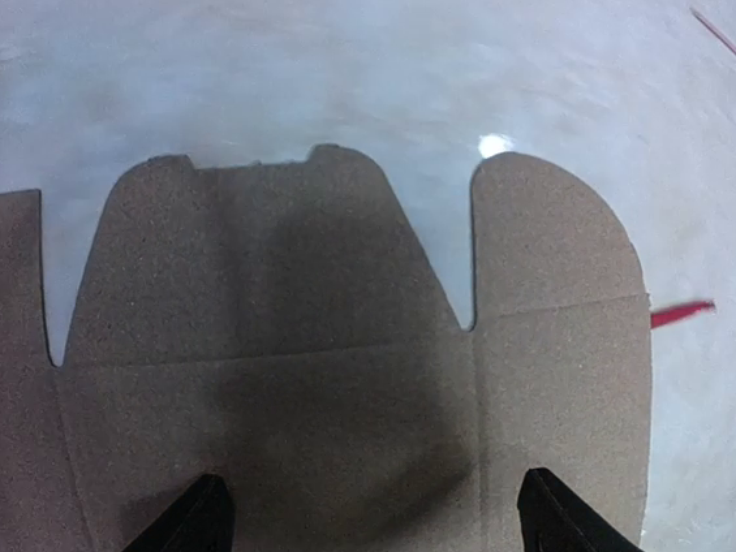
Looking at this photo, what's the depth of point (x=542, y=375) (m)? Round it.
About 0.12m.

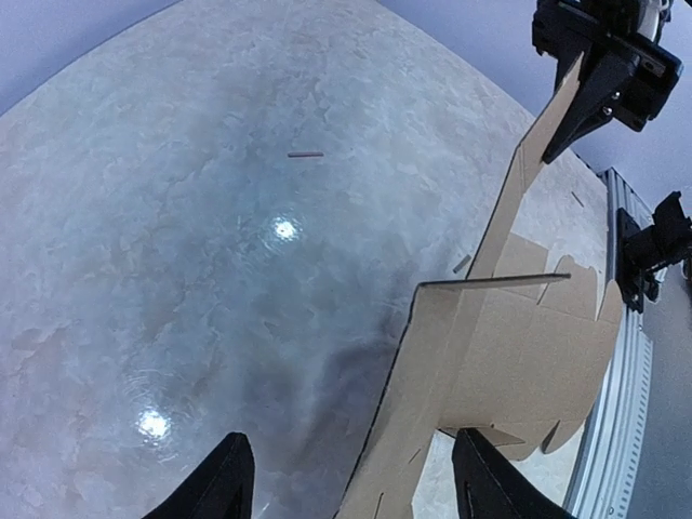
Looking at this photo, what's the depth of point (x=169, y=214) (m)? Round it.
About 0.28m.

